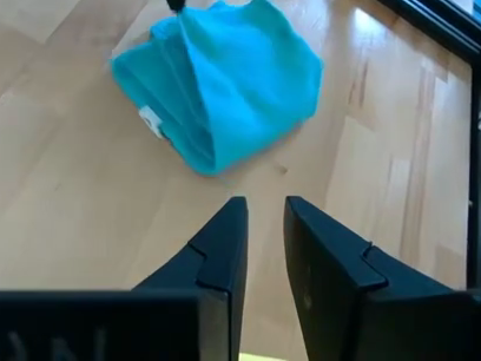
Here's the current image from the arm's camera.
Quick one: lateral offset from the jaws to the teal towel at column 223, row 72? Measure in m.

left 0.016 m

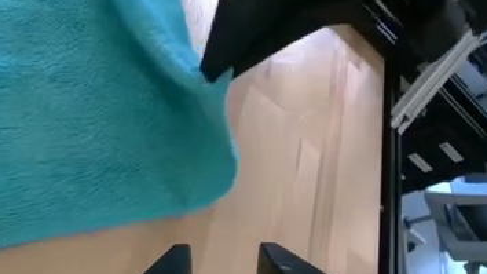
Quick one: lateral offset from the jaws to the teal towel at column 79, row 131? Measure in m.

left 0.071 m

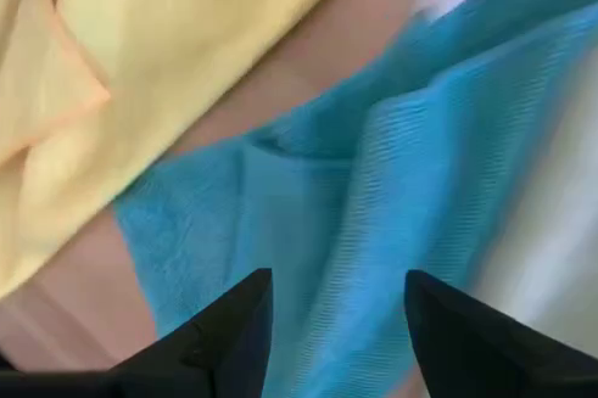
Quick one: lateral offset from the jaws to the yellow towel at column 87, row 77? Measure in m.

left 0.130 m

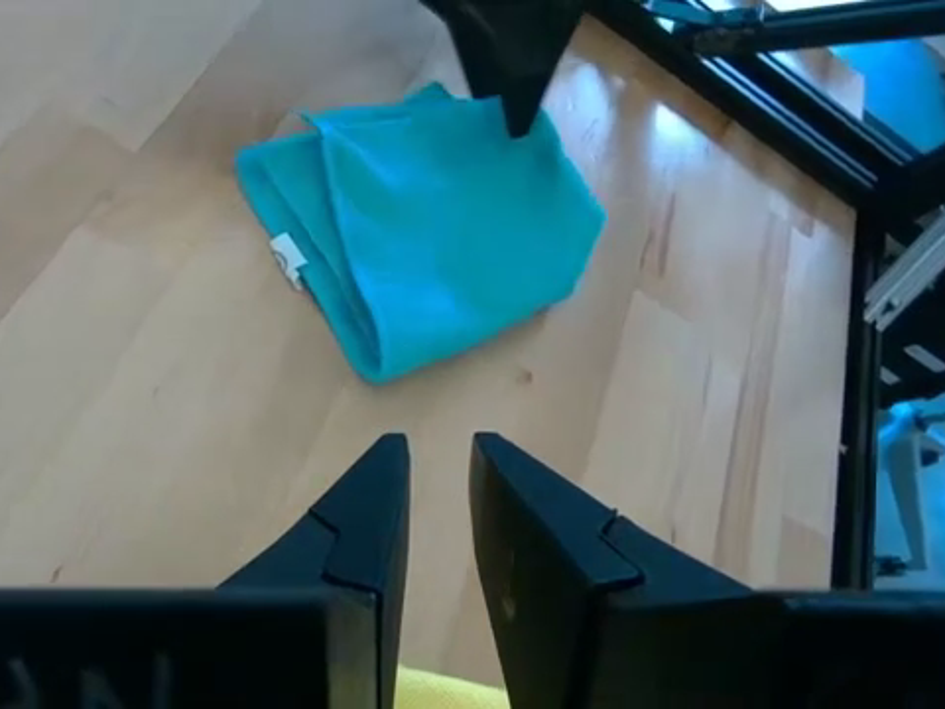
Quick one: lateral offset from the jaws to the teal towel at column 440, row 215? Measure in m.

right 0.023 m

